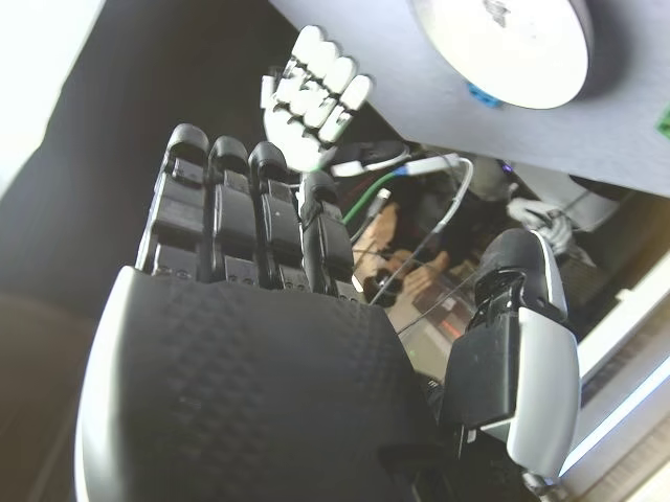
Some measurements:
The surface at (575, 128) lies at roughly 0.37 meters from the camera.
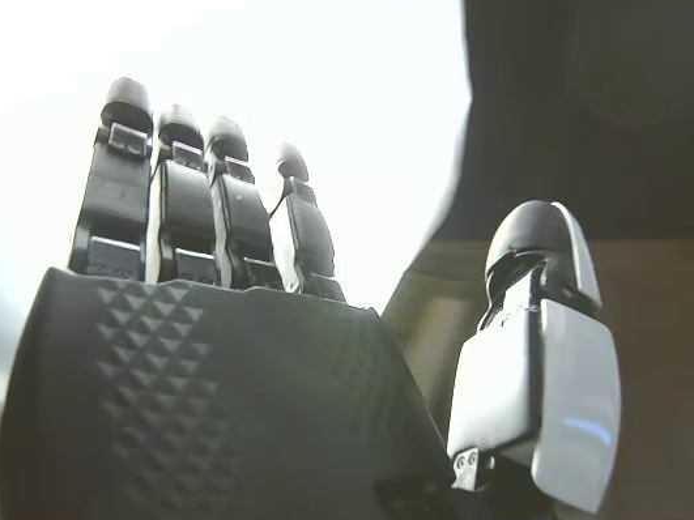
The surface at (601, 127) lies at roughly 0.97 meters from the camera.
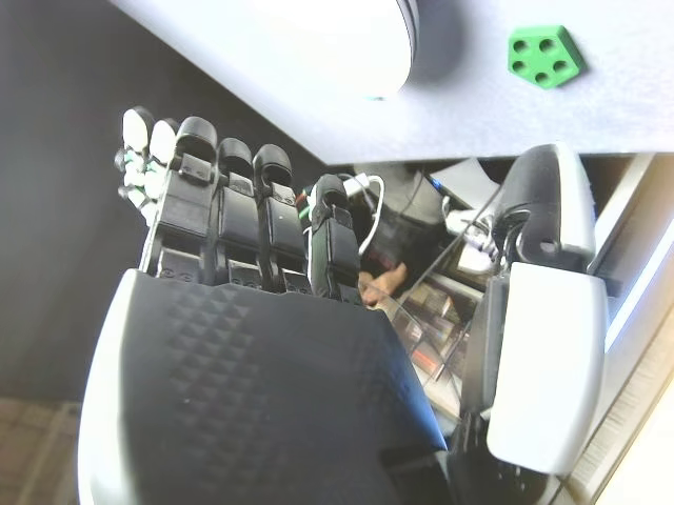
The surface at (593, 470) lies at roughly 0.38 meters from the camera.
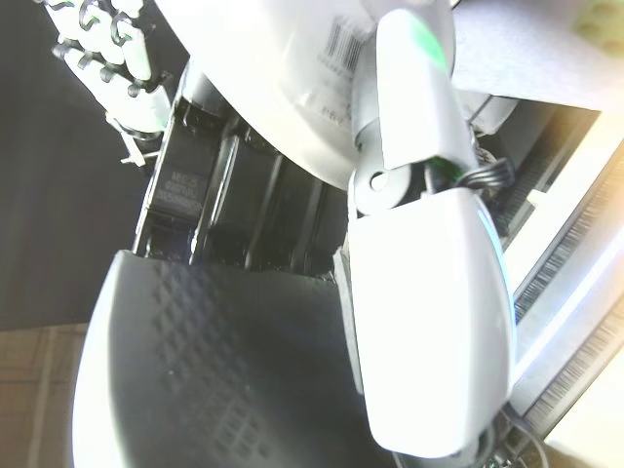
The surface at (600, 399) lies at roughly 0.39 meters from the camera.
